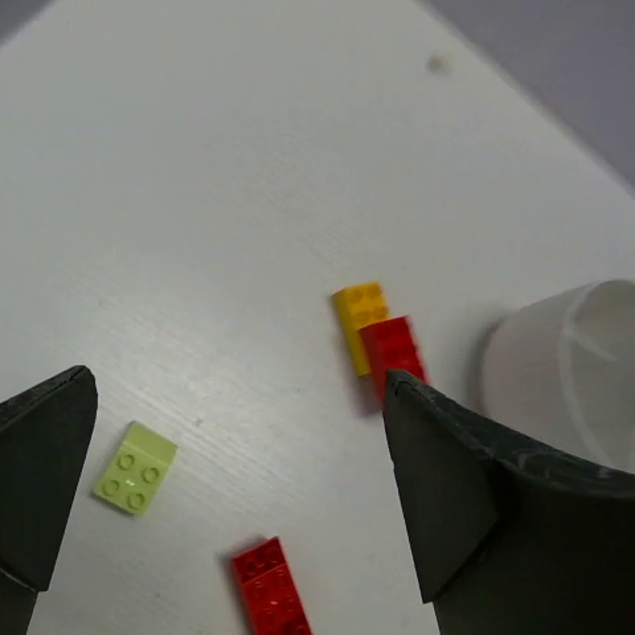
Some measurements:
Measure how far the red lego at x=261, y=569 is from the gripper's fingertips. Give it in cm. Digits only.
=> 20.8
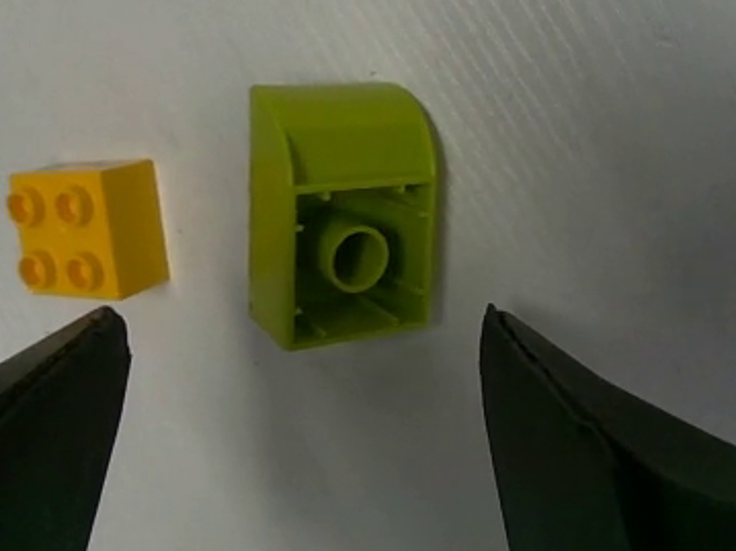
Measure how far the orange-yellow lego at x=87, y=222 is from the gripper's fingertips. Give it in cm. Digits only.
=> 6.9
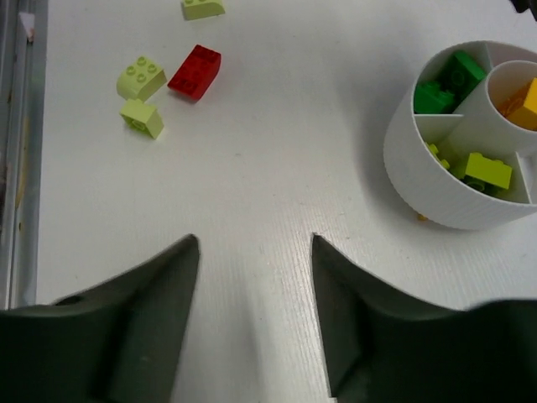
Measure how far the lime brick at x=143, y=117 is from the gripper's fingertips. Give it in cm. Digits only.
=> 23.3
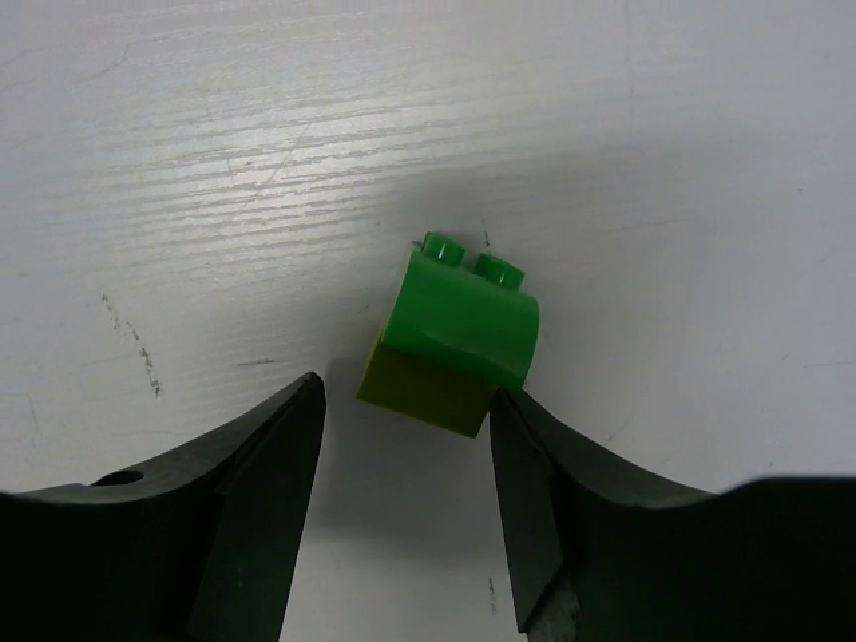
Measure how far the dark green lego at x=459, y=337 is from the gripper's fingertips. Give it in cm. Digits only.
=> 4.0
